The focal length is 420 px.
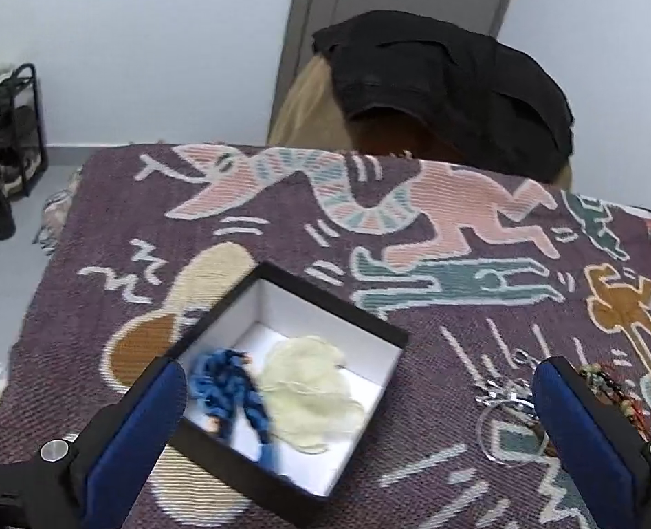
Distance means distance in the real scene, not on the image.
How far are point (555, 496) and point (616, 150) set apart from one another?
45.90 inches

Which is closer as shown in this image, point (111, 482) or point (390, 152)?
point (111, 482)

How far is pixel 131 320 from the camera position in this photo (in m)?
0.28

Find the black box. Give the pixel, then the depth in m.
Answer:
(296,501), 0.174 m

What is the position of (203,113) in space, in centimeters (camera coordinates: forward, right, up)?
(162.1, -51.1, 61.4)

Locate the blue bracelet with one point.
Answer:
(234, 395)

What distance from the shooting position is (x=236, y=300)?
0.837 feet

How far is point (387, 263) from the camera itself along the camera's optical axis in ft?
1.25

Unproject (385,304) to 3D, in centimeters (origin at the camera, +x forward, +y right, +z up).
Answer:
(34.2, 4.9, -3.3)

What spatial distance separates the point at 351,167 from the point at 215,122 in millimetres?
1399

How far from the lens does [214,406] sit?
0.758 feet

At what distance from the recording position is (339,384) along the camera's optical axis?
260 mm

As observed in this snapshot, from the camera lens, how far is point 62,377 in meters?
0.23

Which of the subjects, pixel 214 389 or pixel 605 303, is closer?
pixel 214 389

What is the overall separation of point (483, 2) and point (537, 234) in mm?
1489

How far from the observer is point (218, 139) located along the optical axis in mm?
1720

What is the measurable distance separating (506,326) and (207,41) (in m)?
1.52

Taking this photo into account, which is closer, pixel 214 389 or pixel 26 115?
pixel 214 389

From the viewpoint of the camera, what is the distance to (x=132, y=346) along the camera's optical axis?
0.26m
